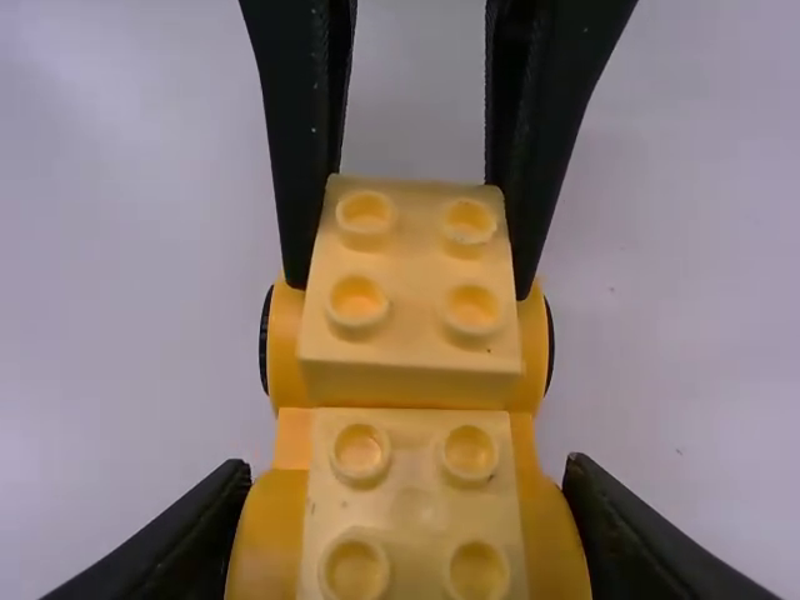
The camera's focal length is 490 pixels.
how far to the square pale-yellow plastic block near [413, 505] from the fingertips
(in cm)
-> 2.5 centimeters
